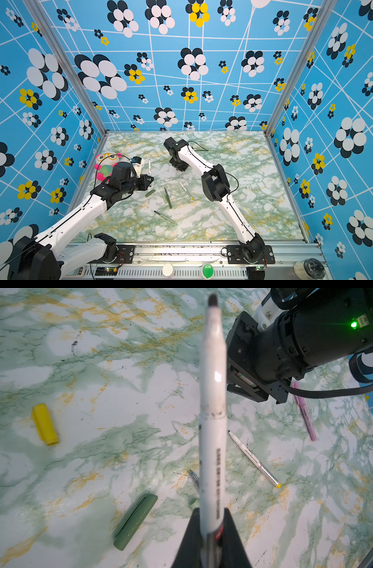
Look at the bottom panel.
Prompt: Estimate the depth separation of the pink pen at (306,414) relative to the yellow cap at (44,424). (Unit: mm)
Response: about 144 millimetres

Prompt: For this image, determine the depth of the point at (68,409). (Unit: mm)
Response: about 217 millimetres

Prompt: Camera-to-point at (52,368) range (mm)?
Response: about 221 millimetres

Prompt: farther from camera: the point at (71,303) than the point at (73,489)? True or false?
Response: true

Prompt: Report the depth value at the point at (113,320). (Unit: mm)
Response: about 260 millimetres

